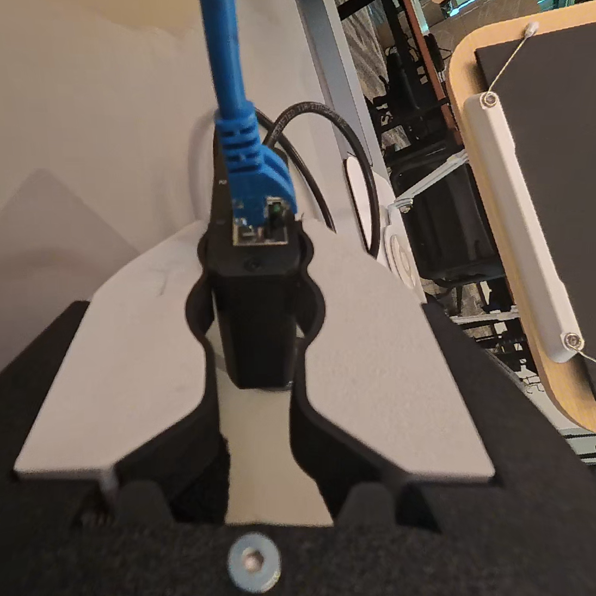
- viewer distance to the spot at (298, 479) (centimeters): 22.9
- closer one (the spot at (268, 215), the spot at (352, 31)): spot at (268, 215)
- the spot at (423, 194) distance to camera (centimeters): 179.1
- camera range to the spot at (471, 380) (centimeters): 8.1
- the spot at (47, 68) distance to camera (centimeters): 14.7
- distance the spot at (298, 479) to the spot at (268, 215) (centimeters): 16.8
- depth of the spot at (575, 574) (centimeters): 5.9
